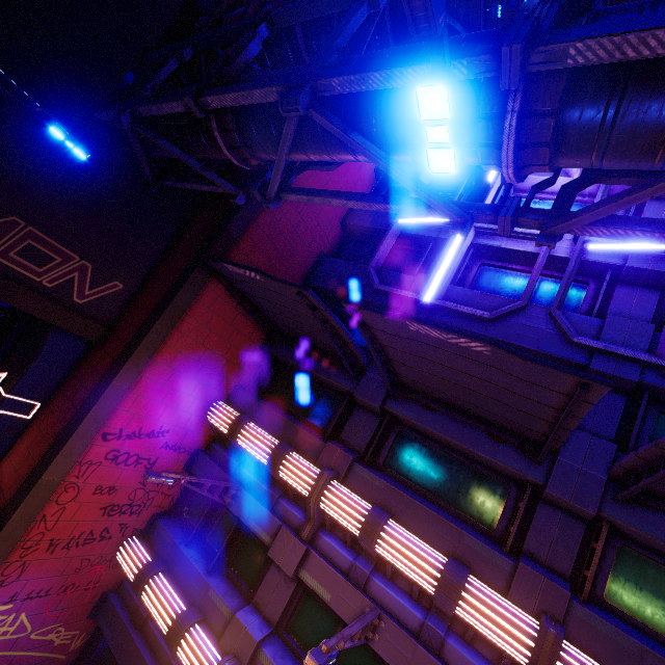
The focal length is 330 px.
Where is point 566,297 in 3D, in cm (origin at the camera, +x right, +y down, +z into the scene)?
(668, -99, 948)

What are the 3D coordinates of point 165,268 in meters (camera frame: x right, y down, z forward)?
(-5.03, -1.93, 10.02)

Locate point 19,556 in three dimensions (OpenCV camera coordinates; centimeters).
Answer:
(-744, 532, 789)

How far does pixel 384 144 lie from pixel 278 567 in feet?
33.2

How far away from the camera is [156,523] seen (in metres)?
10.5

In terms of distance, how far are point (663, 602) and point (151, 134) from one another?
1369 cm

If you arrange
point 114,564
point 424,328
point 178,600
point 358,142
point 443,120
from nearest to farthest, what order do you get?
point 443,120
point 358,142
point 424,328
point 178,600
point 114,564

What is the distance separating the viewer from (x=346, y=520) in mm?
7953

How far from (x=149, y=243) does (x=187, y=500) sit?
846 cm

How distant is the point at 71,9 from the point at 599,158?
10.9 meters

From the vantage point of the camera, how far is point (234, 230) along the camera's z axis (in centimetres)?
959

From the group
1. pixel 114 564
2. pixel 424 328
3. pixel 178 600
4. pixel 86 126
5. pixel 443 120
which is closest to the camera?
pixel 443 120

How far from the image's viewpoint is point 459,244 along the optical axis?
1030cm

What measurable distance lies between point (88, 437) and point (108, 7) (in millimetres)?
10395

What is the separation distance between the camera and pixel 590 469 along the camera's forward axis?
6.90 meters

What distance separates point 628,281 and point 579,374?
263 inches

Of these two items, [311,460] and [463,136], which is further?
[311,460]

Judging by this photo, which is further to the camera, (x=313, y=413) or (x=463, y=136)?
(x=313, y=413)

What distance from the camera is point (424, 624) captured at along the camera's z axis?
7059mm

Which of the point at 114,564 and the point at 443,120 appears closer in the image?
the point at 443,120

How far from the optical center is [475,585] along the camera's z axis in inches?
256

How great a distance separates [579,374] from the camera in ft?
13.8

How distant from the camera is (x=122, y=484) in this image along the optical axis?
943 cm
